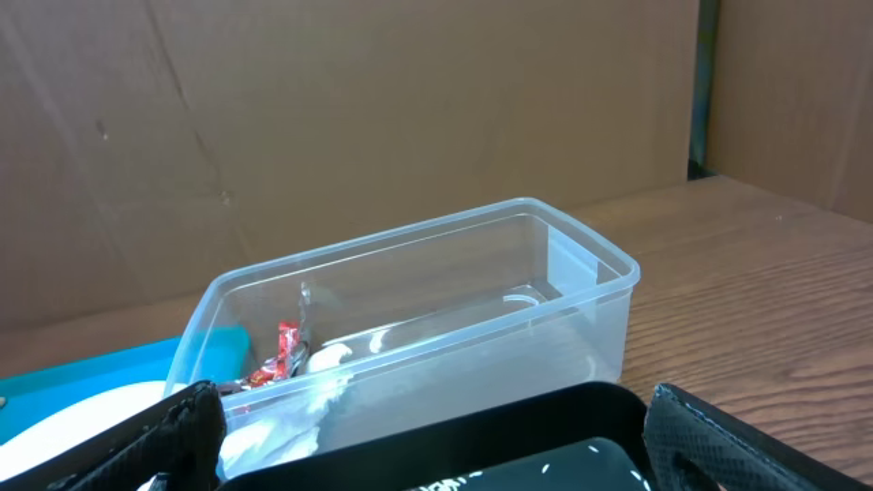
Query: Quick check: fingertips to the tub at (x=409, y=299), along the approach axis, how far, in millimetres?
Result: 319
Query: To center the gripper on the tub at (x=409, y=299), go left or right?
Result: left
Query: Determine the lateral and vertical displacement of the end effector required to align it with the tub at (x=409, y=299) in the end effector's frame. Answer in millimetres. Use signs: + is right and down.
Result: (-26, 170)
